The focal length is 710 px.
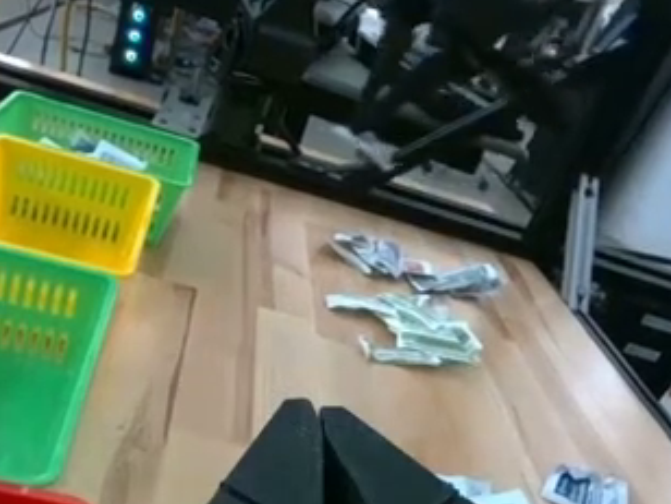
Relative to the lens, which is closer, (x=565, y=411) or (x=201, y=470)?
(x=201, y=470)

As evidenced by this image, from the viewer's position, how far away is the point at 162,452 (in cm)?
33.8

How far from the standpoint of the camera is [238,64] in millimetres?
699

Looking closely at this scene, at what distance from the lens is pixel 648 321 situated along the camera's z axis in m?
0.856

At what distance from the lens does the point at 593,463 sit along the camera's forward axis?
18.81 inches

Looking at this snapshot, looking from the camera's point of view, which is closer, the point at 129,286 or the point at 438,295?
the point at 129,286

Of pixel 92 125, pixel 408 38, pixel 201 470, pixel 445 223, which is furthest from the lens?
pixel 445 223

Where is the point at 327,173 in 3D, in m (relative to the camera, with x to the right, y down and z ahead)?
(-0.011, -0.081, 0.755)

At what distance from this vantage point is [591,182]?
78.8 centimetres

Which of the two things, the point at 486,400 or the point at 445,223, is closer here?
the point at 486,400

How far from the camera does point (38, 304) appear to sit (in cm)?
34.4

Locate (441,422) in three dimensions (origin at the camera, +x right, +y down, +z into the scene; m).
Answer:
(0.067, 0.110, 0.456)

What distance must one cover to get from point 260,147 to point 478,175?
26.7cm

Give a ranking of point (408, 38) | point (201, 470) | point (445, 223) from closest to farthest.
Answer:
1. point (201, 470)
2. point (408, 38)
3. point (445, 223)

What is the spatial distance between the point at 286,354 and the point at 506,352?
0.682 ft

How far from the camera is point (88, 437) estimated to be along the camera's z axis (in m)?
0.328

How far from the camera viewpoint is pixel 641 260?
0.876 m

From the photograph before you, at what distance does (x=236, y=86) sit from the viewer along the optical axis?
2.368 feet

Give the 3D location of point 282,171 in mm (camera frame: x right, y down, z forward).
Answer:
(-58, -83, 742)

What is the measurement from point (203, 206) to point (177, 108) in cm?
18.9

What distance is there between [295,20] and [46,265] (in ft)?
1.332

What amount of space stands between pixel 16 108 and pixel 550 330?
0.488m

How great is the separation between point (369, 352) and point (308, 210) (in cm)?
23.6
